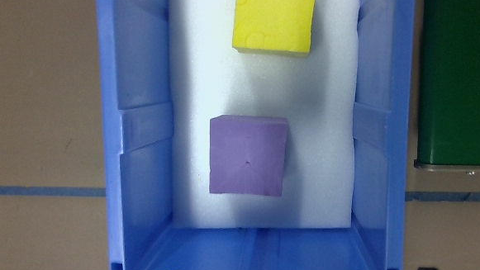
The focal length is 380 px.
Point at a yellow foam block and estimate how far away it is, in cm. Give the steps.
Pixel: (274, 9)
Edges: (235, 6), (313, 10)
Span in the image = √((313 - 235)² + (10 - 6)²) = 78 px
Real span ≈ 5.8 cm
Distance from the camera = focal length × real span / span in the image = 380 × 5.8 / 78 = 28.3 cm
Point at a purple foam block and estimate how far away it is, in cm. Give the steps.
Pixel: (249, 153)
Edges: (210, 153), (284, 157)
Span in the image = √((284 - 210)² + (157 - 153)²) = 74 px
Real span ≈ 5.7 cm
Distance from the camera = focal length × real span / span in the image = 380 × 5.7 / 74 = 29.3 cm
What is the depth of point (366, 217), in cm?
30.7
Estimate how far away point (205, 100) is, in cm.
35.1
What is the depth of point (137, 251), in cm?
28.4
